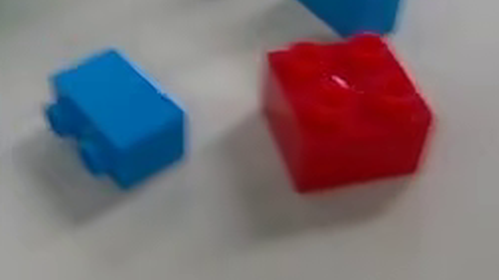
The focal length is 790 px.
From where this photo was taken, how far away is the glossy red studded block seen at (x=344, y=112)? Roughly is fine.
approx. 7in
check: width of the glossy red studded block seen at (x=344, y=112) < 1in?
no
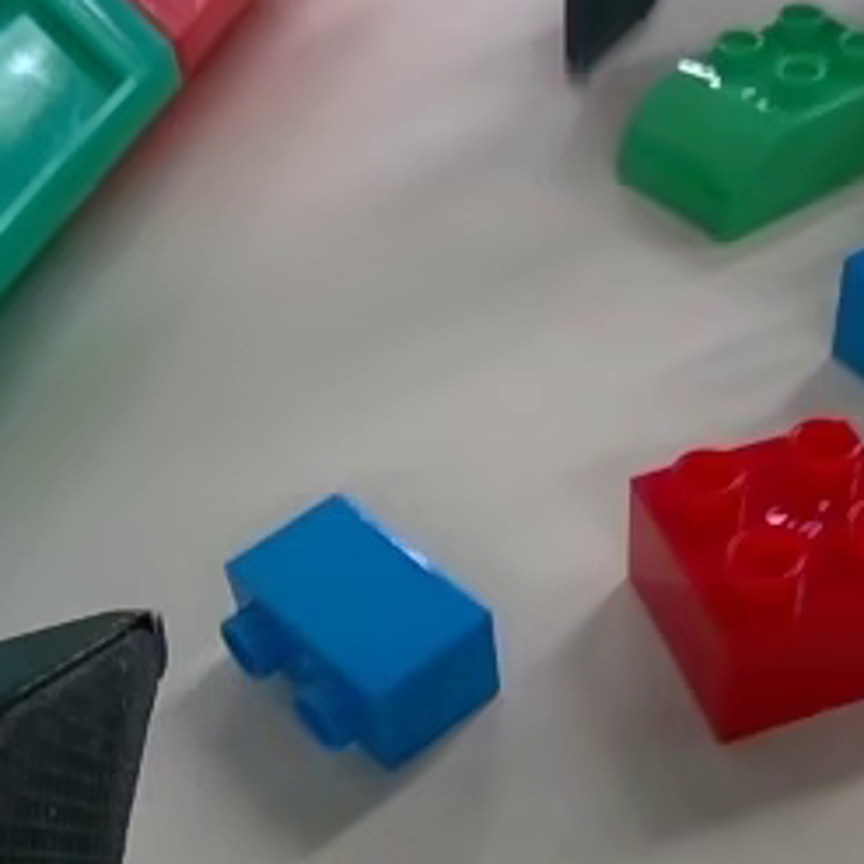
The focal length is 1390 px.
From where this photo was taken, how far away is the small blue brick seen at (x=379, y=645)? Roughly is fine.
approx. 7in
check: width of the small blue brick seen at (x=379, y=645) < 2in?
yes
